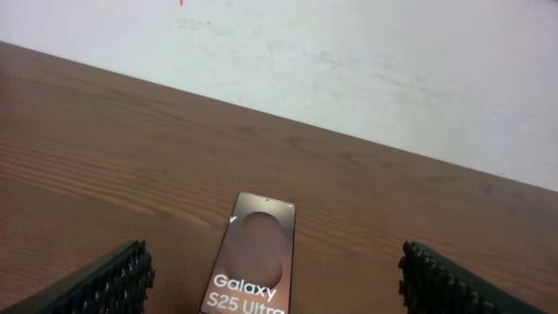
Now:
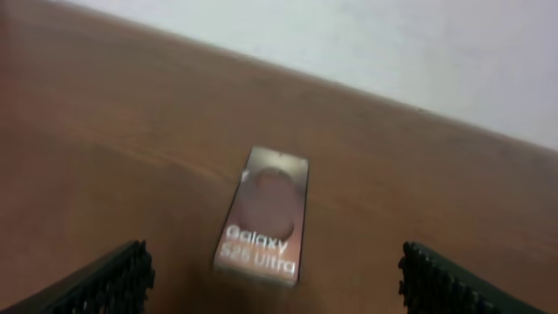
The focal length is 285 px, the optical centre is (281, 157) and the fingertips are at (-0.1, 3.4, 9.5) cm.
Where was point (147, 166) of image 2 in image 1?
[134, 214]
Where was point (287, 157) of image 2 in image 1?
[274, 201]
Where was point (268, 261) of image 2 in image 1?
[256, 309]
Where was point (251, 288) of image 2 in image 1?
out of view
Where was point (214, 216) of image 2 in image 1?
[201, 265]
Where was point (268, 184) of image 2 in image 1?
[256, 228]
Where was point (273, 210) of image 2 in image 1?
[261, 255]
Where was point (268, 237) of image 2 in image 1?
[256, 285]
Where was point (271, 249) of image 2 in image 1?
[260, 296]
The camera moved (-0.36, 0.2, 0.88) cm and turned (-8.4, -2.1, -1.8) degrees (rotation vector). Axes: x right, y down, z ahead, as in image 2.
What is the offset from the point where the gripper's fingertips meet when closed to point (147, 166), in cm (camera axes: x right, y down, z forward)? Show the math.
Match in image 1: (134, 214)
Lens distortion: small
With the camera's turn undone = (134, 214) rotated by (8.4, 2.1, 1.8) degrees = (148, 167)
Disparity in x = 148 - 147 = 1 px, too small to triangulate
Depth ≈ 29.7 cm
Right of the camera = (x - centre x) × depth / focal length = (147 - 281) × 29.7 / 285 = -14.0 cm
Down from the camera = (y - centre y) × depth / focal length = (166 - 157) × 29.7 / 285 = 0.9 cm
Offset = (right, down, depth) - fingertips = (-14.0, 0.9, 29.7) - (-0.1, 3.4, 9.5) = (-13.9, -2.5, 20.2) cm
Between the fingers? no
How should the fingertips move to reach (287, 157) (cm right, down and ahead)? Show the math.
Match in image 1: (274, 201)
Lens distortion: small
With the camera's turn undone = (274, 201) rotated by (8.4, 2.1, 1.8) degrees = (284, 159)
Disparity in x = 284 - 287 = -3 px, too small to triangulate
Depth ≈ 36.2 cm
Right of the camera = (x - centre x) × depth / focal length = (287 - 281) × 36.2 / 285 = 0.8 cm
Down from the camera = (y - centre y) × depth / focal length = (157 - 157) × 36.2 / 285 = 0.0 cm
Offset = (right, down, depth) - fingertips = (0.8, 0.0, 36.2) - (-0.1, 3.4, 9.5) = (0.9, -3.4, 26.7) cm
Between the fingers? no
